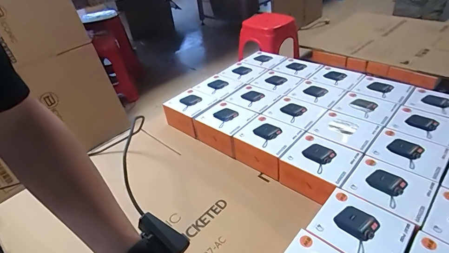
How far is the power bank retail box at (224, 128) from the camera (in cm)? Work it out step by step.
Opposite edges: (193, 123), (258, 114)
Real size ≈ 15.1 cm
Size in pixels = √((258 − 193)² + (123 − 114)²) = 66 px
Focal length ≈ 280 px
Distance = focal length × real size ÷ size in pixels = 280 × 15.1 ÷ 66 = 64.1 cm
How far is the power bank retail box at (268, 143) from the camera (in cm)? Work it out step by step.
Opposite edges: (235, 158), (304, 130)
Real size ≈ 15.6 cm
Size in pixels = √((304 − 235)² + (158 − 130)²) = 74 px
Distance = focal length × real size ÷ size in pixels = 280 × 15.6 ÷ 74 = 59.0 cm
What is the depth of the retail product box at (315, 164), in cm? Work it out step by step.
Opposite edges: (286, 151), (344, 181)
Real size ≈ 12.1 cm
Size in pixels = √((344 − 286)² + (181 − 151)²) = 65 px
Distance = focal length × real size ÷ size in pixels = 280 × 12.1 ÷ 65 = 52.1 cm
